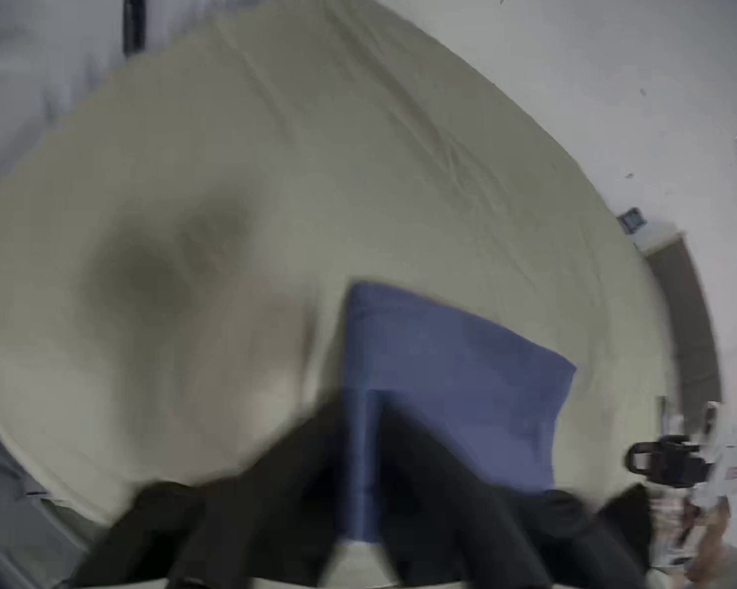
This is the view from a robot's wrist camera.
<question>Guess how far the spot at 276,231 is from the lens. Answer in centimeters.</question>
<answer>21.2 centimeters</answer>
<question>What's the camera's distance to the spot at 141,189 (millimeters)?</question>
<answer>166 millimeters</answer>
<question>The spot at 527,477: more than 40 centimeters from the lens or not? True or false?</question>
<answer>False</answer>
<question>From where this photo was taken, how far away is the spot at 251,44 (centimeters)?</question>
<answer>26.8 centimeters</answer>
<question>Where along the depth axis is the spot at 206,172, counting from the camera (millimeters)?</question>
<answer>196 millimeters</answer>
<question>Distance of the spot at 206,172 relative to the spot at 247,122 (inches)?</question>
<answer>3.0 inches</answer>
